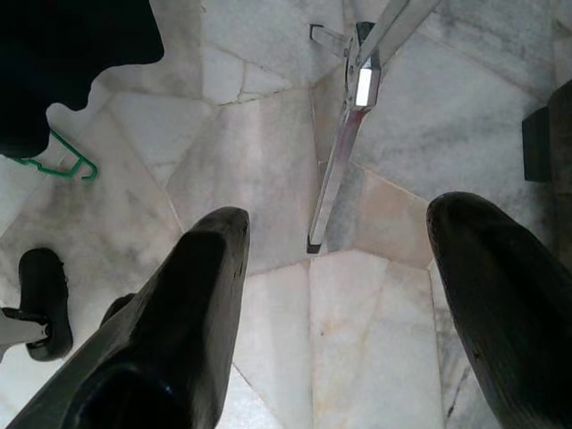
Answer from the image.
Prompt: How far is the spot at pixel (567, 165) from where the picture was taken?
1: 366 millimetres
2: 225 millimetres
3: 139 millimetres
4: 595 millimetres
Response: 4

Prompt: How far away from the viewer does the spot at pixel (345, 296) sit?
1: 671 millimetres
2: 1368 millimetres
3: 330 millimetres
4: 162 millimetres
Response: 1

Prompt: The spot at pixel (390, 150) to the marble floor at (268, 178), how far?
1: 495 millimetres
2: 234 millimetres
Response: 2

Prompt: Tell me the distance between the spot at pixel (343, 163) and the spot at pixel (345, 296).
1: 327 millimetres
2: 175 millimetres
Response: 1

